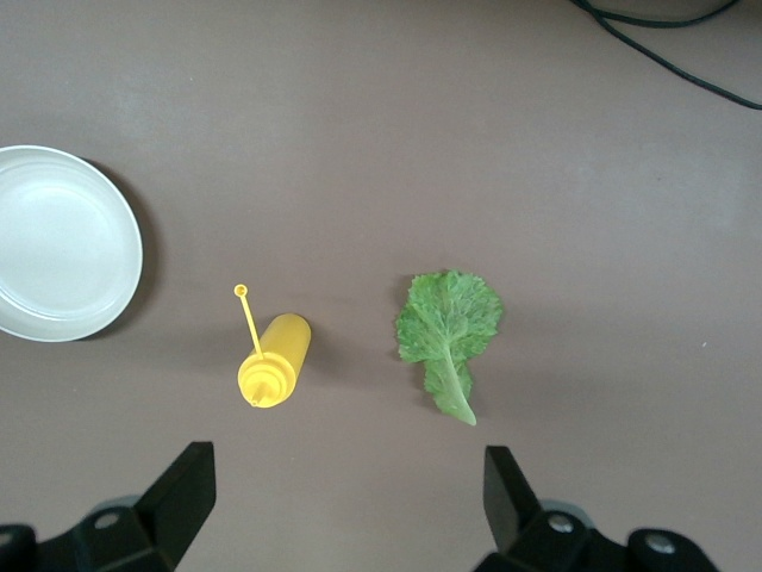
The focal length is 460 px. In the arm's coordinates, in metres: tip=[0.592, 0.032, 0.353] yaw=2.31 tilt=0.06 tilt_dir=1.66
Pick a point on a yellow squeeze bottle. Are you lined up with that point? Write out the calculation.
Yellow squeeze bottle: pixel (268, 374)
Where the gripper would land: (355, 293)
Offset right in the picture ≈ -0.070 m
Offset up in the picture ≈ -0.039 m
Picture right, in the arm's axes = (cos(yaw), sin(yaw)) = (cos(2.31), sin(2.31)) = (-0.674, 0.739)
Picture up, in the arm's axes = (-sin(yaw), cos(yaw)) = (-0.739, -0.674)
Move = offset right × picture right + offset up × picture up = -0.070 × (-0.674, 0.739) + (-0.039) × (-0.739, -0.674) = (0.076, -0.025) m
Goal = tip + move = (0.592, 0.032) + (0.076, -0.025) = (0.668, 0.007) m
Distance to move = √(0.076² + (-0.025)²) = 0.080 m
Lined up (within 0.02 m)? 0.080 ≥ 0.02, so no
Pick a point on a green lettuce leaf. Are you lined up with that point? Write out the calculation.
Green lettuce leaf: pixel (450, 315)
Where the gripper would land: (355, 293)
Offset right in the picture ≈ 0.104 m
Offset up in the picture ≈ -0.023 m
Picture right, in the arm's axes = (cos(yaw), sin(yaw)) = (cos(2.31), sin(2.31)) = (-0.674, 0.739)
Picture up, in the arm's axes = (-sin(yaw), cos(yaw)) = (-0.739, -0.674)
Move = offset right × picture right + offset up × picture up = 0.104 × (-0.674, 0.739) + (-0.023) × (-0.739, -0.674) = (-0.053, 0.092) m
Goal = tip + move = (0.592, 0.032) + (-0.053, 0.092) = (0.539, 0.124) m
Distance to move = √((-0.053)² + 0.092²) = 0.106 m
Lined up (within 0.02 m)? 0.106 ≥ 0.02, so no
